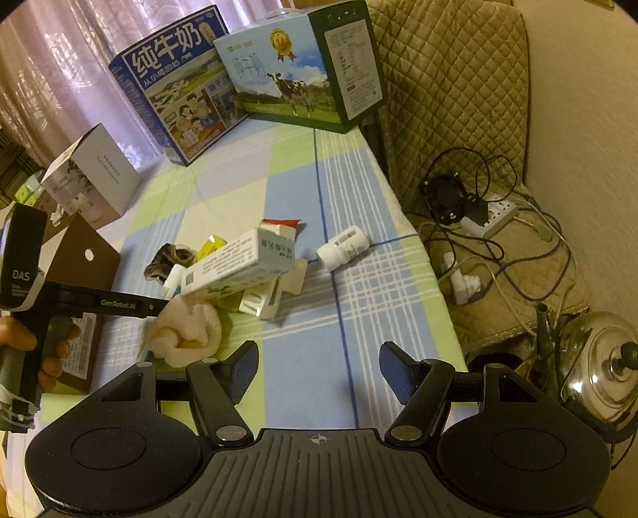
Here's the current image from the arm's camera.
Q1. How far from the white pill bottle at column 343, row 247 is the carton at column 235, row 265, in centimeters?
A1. 10.6

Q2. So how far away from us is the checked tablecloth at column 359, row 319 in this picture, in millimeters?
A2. 258

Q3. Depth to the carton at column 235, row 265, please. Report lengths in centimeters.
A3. 21.9

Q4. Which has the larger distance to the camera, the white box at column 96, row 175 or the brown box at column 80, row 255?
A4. white box

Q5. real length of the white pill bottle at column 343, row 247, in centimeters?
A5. 5.0

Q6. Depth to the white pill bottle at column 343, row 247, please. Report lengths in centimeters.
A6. 27.9

